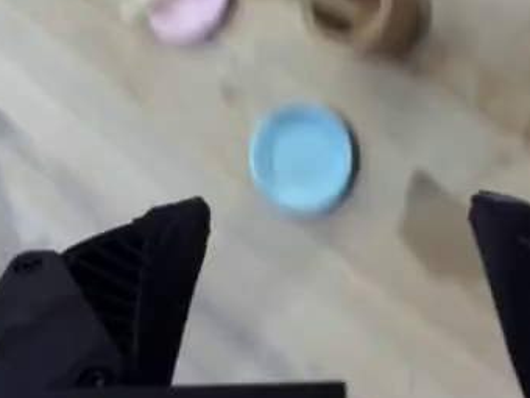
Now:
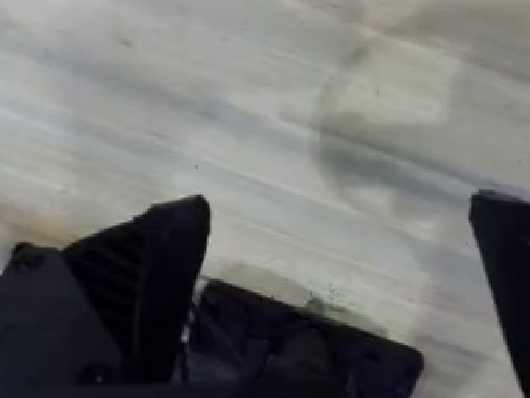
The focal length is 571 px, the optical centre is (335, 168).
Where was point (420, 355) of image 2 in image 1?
out of view
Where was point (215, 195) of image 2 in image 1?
out of view
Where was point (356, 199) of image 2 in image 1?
out of view
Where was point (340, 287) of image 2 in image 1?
out of view
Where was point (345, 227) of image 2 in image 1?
out of view
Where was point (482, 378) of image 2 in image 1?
out of view
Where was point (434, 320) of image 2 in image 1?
out of view
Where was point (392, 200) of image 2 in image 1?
out of view
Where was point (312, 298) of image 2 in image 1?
out of view
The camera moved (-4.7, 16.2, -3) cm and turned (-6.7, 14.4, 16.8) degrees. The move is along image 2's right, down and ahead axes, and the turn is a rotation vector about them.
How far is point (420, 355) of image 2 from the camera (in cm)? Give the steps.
Match in image 1: out of view, so can't triangulate
Depth ≈ 49.2 cm
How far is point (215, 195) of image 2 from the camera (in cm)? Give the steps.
Match in image 1: out of view, so can't triangulate
Depth ≈ 47.7 cm
